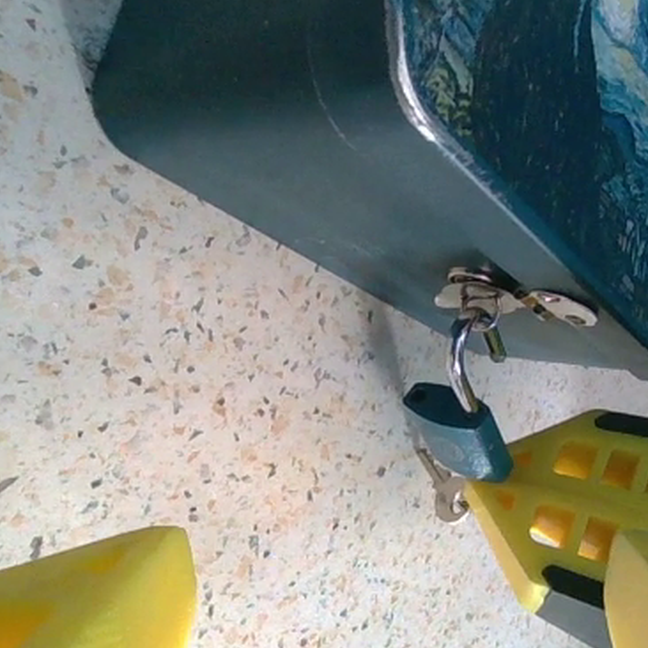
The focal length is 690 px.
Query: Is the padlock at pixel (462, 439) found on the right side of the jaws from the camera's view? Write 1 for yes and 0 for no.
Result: 1
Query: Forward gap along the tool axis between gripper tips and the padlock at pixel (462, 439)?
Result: 7.0cm.
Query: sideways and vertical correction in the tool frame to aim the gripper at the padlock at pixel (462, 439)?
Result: Right: 1.6cm / down: 3.3cm.
